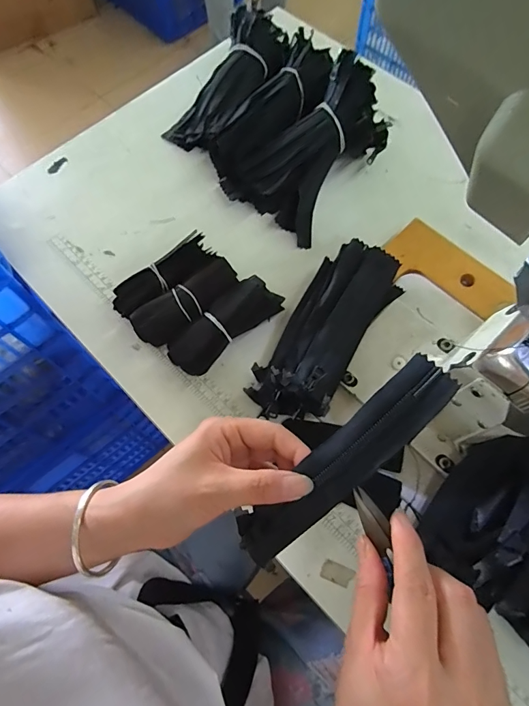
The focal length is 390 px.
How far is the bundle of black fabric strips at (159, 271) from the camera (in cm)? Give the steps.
Endpoints: (114, 309), (203, 246)
Real span ≈ 11.6 cm
Apparent span = √((203 − 114)² + (309 − 246)²) = 109 px
Distance from the camera = focal length × real span ÷ apparent span = 390 × 11.6 ÷ 109 = 41.5 cm
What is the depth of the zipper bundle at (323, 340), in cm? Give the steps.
Endpoints: (375, 246), (267, 418)
Real span ≈ 19.8 cm
Apparent span = √((375 − 267)² + (418 − 246)²) = 203 px
Distance from the camera = focal length × real span ÷ apparent span = 390 × 19.8 ÷ 203 = 38.0 cm
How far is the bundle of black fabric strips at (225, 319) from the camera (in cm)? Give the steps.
Endpoints: (175, 366), (269, 289)
Real span ≈ 12.3 cm
Apparent span = √((269 − 175)² + (366 − 289)²) = 122 px
Distance from the camera = focal length × real span ÷ apparent span = 390 × 12.3 ÷ 122 = 39.3 cm
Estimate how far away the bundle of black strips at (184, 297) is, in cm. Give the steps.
Endpoints: (137, 336), (235, 271)
Real span ≈ 12.3 cm
Apparent span = √((235 − 137)² + (336 − 271)²) = 118 px
Distance from the camera = focal length × real span ÷ apparent span = 390 × 12.3 ÷ 118 = 40.7 cm
